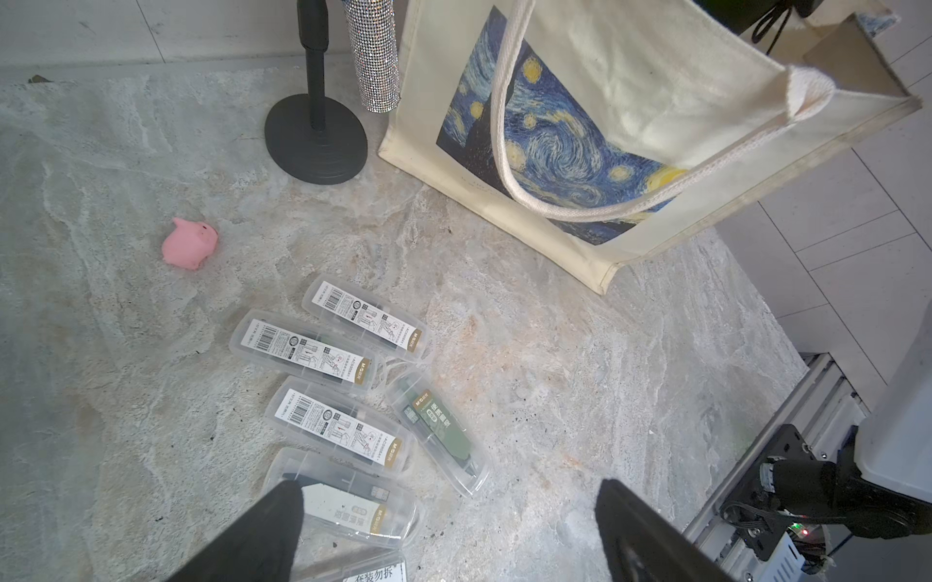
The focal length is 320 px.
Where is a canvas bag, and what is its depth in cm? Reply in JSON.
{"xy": [639, 91], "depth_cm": 21.5}
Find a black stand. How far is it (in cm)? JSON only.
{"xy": [315, 134], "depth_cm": 37.1}
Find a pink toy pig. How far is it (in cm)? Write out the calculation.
Pixel: (189, 245)
Endpoints: (182, 266), (197, 222)
Apparent span = sqrt((197 - 182)^2 + (266 - 222)^2) = 46 px
Real span ≈ 4.0 cm
Distance = focal length * real span / apparent span = 320 * 4.0 / 46 = 27.8 cm
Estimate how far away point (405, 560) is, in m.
0.280
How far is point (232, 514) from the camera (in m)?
0.257
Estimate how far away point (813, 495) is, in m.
0.372
